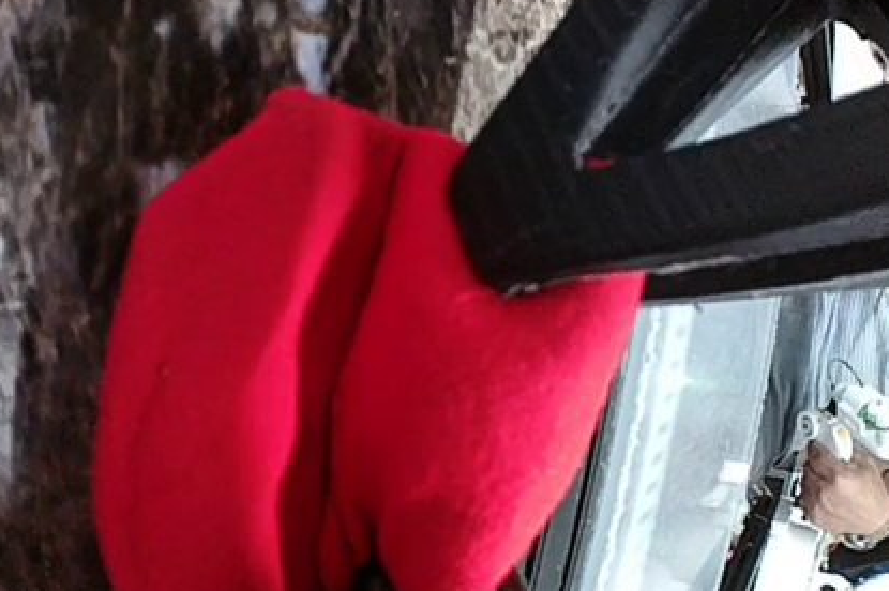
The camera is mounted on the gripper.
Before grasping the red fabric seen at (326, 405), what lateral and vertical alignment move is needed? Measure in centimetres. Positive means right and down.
-1.2, -3.2
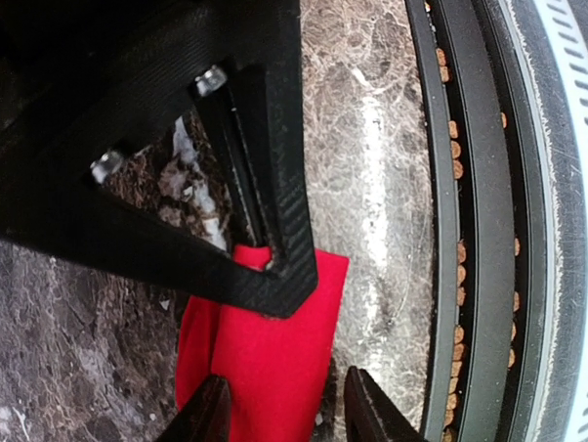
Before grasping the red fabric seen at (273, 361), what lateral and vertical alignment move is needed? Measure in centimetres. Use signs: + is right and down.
-0.4, -0.9
